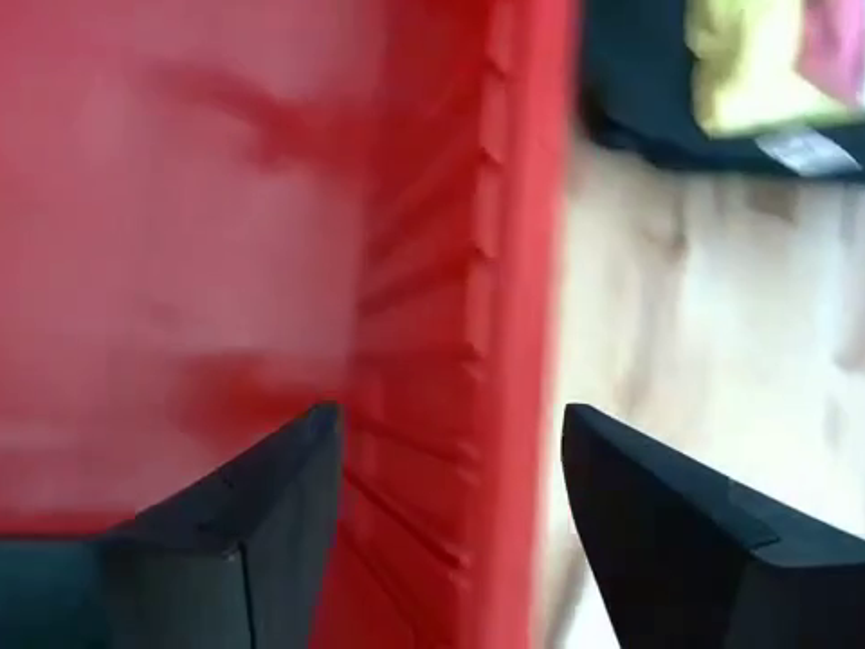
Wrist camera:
Would the fingertips move past the pink cloth at (x=833, y=53) with the gripper advancing 10 cm? Write 1 for yes and 0 for no.
Answer: 0
Seen in this image, does the gripper lie left or right of the yellow T-shirt at (x=757, y=96)?
Answer: left
Camera stays still; the pink cloth at (x=833, y=53) moves. Right or left to be horizontally centred?
Answer: left
